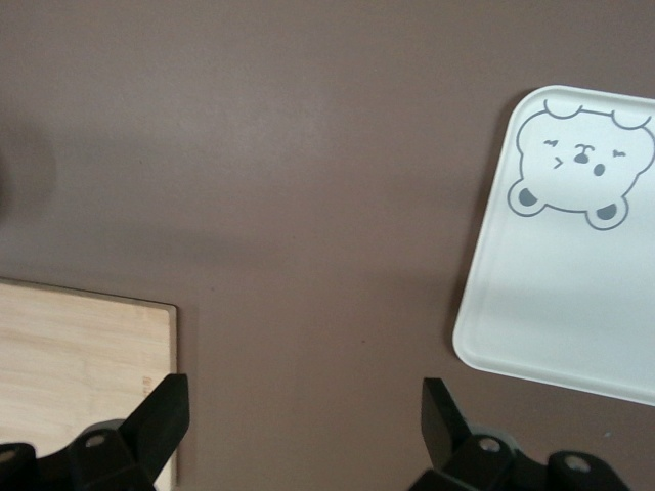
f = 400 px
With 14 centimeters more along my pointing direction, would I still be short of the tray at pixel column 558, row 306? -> yep
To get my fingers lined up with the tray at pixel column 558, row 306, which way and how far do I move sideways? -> right: 22.6 centimeters
